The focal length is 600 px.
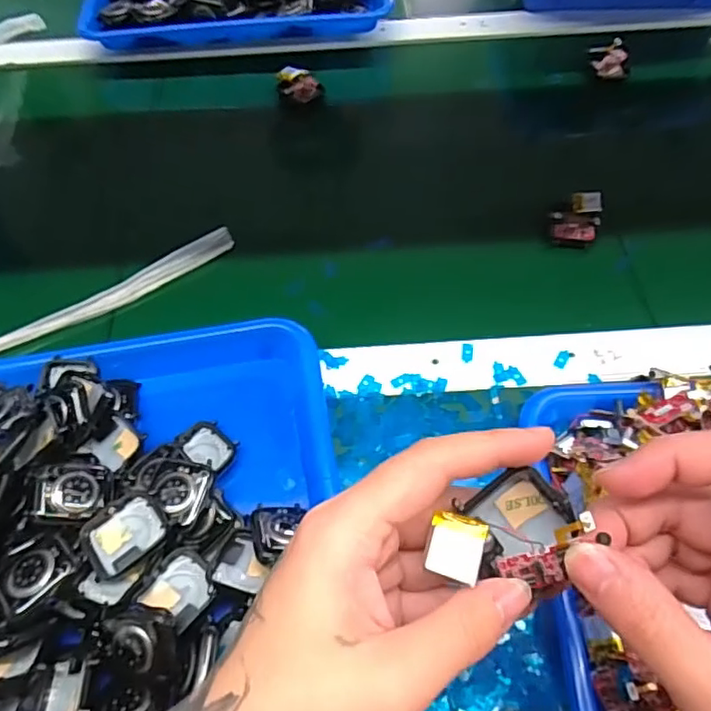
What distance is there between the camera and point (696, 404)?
13.72 inches

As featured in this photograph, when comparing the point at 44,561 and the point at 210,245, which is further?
the point at 210,245

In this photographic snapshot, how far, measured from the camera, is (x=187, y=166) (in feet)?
6.345

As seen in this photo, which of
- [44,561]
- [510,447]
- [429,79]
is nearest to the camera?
[510,447]

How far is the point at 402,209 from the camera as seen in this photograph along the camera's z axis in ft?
3.808

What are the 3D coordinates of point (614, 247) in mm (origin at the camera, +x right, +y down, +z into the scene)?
(209, -87, 482)

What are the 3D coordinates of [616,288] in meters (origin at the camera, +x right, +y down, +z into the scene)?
(0.204, -0.052, 0.469)

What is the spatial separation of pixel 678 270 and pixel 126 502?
1.720 ft

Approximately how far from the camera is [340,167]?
3.719ft

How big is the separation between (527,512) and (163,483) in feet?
0.711

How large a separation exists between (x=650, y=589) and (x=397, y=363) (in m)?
0.259

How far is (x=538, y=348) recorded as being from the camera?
1.423ft

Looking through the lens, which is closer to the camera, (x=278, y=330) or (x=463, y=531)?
(x=463, y=531)

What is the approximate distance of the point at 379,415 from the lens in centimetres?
41.0

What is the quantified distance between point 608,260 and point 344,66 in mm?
387

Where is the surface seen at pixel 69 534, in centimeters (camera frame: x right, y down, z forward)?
(-15.9, 10.0, 33.3)

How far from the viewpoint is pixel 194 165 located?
190.4 centimetres

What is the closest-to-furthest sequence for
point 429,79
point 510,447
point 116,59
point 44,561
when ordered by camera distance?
point 510,447
point 44,561
point 116,59
point 429,79

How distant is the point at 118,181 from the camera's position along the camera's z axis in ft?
8.752

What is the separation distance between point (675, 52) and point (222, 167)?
1.453 meters

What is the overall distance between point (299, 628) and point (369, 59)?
0.656 metres

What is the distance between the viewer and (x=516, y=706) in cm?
31.7

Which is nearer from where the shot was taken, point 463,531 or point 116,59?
point 463,531
